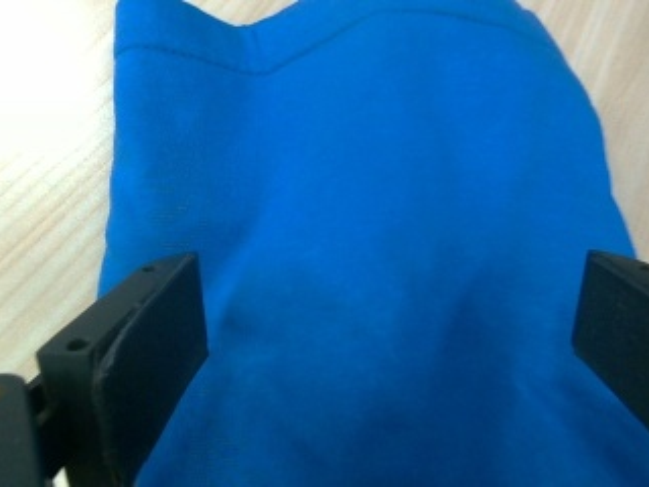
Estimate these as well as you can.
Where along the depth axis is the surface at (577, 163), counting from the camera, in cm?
13.1
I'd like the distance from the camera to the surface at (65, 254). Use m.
0.130
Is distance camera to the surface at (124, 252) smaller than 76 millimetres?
nope
